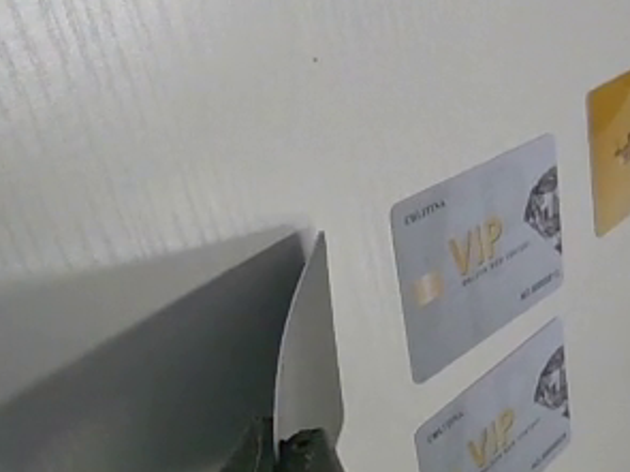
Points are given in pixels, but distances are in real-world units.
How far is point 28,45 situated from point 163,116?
30 millimetres

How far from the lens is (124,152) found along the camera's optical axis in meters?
0.17

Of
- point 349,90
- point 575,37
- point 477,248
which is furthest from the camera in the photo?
point 575,37

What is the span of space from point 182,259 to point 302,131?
4.4 cm

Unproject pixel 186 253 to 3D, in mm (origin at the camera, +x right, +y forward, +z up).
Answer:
(-27, 178, -4)

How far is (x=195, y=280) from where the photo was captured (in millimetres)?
180

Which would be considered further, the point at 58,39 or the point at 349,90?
the point at 349,90

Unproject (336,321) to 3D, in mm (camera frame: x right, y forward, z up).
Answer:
(5, 212, -22)

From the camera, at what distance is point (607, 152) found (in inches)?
12.12

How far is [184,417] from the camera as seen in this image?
0.590 ft

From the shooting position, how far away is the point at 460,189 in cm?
24.6

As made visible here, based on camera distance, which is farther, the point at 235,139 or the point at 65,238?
the point at 235,139

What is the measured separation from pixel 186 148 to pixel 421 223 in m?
0.08

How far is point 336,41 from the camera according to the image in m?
0.20

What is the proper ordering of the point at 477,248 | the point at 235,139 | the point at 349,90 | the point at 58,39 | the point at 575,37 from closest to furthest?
the point at 58,39
the point at 235,139
the point at 349,90
the point at 477,248
the point at 575,37

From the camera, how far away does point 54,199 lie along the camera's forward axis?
0.510 feet

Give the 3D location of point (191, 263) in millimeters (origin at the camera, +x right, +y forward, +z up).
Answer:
(-26, 179, -6)

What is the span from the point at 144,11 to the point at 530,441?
20.0 cm

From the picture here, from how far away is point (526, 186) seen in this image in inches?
10.64

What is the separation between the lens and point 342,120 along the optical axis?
0.21 meters

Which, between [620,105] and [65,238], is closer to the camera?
[65,238]
